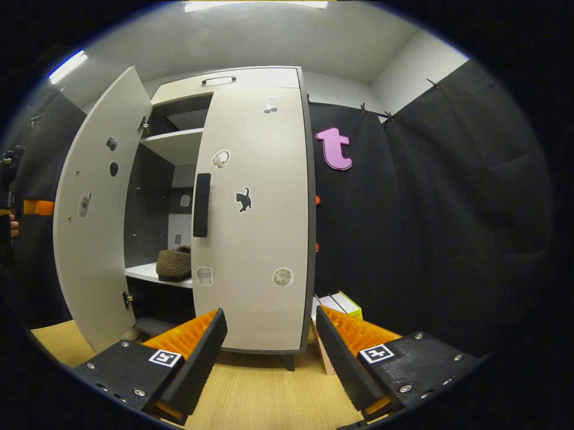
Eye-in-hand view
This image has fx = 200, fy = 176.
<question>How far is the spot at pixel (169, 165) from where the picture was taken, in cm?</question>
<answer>Somewhere near 71.6 cm.</answer>
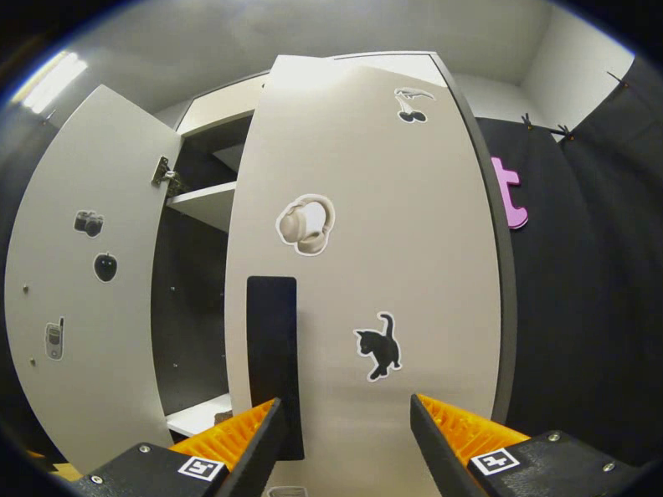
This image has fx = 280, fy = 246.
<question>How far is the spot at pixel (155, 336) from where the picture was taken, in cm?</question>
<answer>Somewhere near 39.5 cm.</answer>
